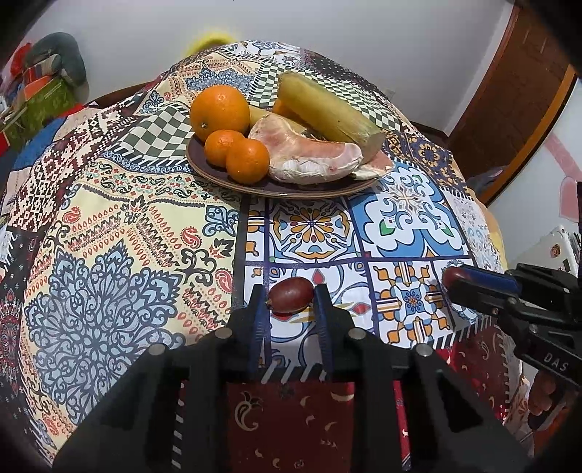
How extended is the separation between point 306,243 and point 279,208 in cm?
3.6

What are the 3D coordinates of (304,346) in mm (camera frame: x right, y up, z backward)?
(7, -62, -113)

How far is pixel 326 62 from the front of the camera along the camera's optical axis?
1.437 ft

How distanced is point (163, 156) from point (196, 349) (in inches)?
7.27

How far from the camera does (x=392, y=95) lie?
1370mm

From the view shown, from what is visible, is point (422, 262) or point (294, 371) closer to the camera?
point (294, 371)

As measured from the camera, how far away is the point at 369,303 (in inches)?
5.16

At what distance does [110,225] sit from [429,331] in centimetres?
24.0

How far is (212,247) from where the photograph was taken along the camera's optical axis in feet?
0.453

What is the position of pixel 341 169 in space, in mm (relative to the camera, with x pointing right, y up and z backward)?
(34, 44, -146)

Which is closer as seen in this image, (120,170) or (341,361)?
(341,361)

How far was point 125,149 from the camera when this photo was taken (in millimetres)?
157

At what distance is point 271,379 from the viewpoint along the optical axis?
9.8cm

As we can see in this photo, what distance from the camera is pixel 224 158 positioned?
15.7 cm

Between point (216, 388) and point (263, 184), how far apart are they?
14.1 centimetres

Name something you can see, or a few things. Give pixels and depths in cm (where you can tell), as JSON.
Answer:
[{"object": "pale yellow-green stalk", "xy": [327, 109], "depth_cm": 15.6}, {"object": "patchwork cloth", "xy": [109, 236], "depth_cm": 12.1}, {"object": "dark red fruit", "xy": [289, 294], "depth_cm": 11.8}, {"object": "wooden door", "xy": [510, 91]}, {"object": "dark plate", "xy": [218, 175], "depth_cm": 15.9}]

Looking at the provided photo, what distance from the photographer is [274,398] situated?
91 millimetres

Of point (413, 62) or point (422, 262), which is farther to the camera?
point (413, 62)
